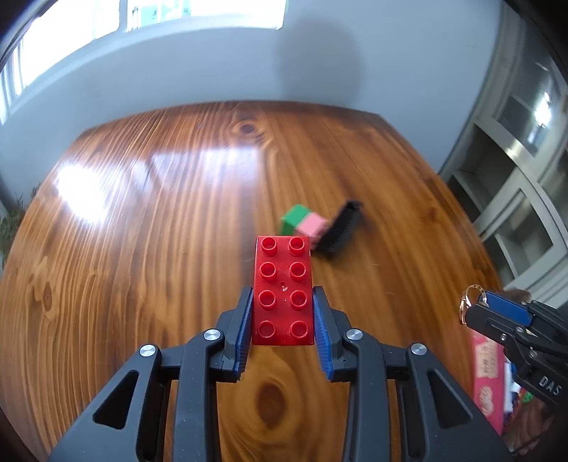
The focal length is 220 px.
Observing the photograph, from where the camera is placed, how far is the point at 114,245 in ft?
0.73

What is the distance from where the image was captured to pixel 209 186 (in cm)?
29.5

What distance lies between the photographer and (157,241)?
0.23 meters

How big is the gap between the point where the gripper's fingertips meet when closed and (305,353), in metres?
0.09

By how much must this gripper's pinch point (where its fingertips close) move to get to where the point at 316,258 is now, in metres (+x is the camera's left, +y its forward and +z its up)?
(-0.040, 0.115, 0.011)

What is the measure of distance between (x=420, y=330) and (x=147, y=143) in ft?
1.81

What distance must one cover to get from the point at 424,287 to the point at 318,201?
19.1 centimetres

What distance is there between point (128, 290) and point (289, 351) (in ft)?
0.60

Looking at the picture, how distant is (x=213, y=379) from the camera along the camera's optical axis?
0.212ft

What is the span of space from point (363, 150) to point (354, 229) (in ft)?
0.76

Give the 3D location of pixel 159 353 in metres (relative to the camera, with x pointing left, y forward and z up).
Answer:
(0.047, 0.066, -0.045)

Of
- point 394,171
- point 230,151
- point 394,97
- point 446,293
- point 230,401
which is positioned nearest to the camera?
point 230,401

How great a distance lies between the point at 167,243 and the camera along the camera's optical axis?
234mm

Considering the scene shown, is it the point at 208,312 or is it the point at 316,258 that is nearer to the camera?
the point at 208,312

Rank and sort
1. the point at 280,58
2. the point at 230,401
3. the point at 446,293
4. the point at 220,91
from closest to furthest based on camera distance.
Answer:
the point at 230,401 → the point at 446,293 → the point at 280,58 → the point at 220,91

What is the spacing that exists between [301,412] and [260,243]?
15.8 centimetres

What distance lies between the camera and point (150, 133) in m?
0.38

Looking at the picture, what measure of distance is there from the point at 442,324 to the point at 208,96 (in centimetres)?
75.4

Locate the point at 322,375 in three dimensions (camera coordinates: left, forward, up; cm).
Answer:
(-3.9, 17.2, -12.8)

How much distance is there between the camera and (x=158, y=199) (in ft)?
0.89

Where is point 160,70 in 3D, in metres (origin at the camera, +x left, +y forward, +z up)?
(0.349, 0.422, 0.486)

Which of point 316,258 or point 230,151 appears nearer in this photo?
point 316,258

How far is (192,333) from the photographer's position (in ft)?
0.59

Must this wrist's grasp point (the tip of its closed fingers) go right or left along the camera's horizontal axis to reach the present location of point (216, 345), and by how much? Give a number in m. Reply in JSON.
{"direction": "left", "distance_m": 0.024}

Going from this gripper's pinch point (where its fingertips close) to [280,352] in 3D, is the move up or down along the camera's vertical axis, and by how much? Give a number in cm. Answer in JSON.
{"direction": "down", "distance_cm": 7.2}

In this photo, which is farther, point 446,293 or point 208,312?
point 446,293

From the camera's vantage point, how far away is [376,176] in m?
0.36
